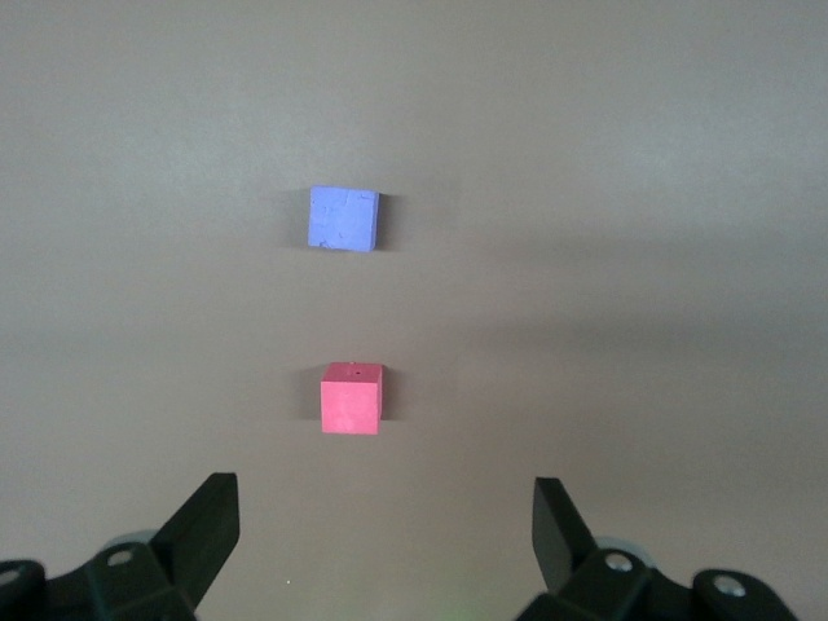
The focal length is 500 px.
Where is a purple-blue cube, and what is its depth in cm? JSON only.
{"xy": [346, 217], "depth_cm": 48.5}
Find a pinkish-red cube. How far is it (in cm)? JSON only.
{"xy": [351, 397], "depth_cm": 52.7}
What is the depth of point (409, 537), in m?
0.634
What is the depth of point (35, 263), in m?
0.557
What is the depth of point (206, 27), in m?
0.502
